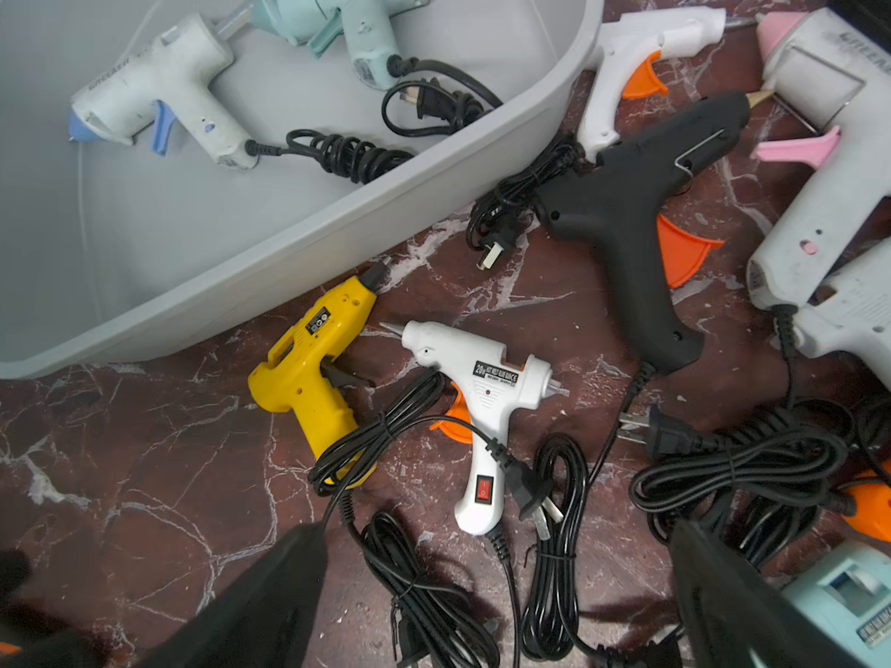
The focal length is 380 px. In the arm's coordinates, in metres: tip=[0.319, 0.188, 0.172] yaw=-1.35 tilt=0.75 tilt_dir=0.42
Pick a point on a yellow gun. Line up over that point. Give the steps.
Yellow gun: at (287, 381)
Spot straight below the gripper: (536, 486)
Offset right in the image ~ -0.173 m
Offset up in the image ~ 0.058 m
Image right, in the arm's axes = (cos(yaw), sin(yaw)) = (cos(-1.35), sin(-1.35)) = (0.219, -0.976)
Image up, in the arm's axes = (-sin(yaw), cos(yaw)) = (0.976, 0.219)
Move = offset right * image right + offset up * image up = -0.173 * (0.219, -0.976) + 0.058 * (0.976, 0.219) = (0.019, 0.182) m
Target = tip + move = (0.319, 0.188) + (0.019, 0.182) = (0.338, 0.370) m
Length of the move = sqrt(0.019**2 + 0.182**2) = 0.183 m
Lined up before moving (within 0.02 m)? 0.183 >= 0.02, so no
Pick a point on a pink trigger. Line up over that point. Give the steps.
Pink trigger: at (811, 151)
Spot straight below the gripper: (536, 486)
Offset right in the image ~ 0.173 m
Offset up in the image ~ 0.187 m
Image right, in the arm's axes = (cos(yaw), sin(yaw)) = (cos(-1.35), sin(-1.35)) = (0.219, -0.976)
Image up, in the arm's axes = (-sin(yaw), cos(yaw)) = (0.976, 0.219)
Move = offset right * image right + offset up * image up = 0.173 * (0.219, -0.976) + 0.187 * (0.976, 0.219) = (0.220, -0.128) m
Target = tip + move = (0.319, 0.188) + (0.220, -0.128) = (0.539, 0.060) m
Length of the move = sqrt(0.220**2 + (-0.128)**2) = 0.255 m
Lined up before moving (within 0.02 m)? 0.255 >= 0.02, so no
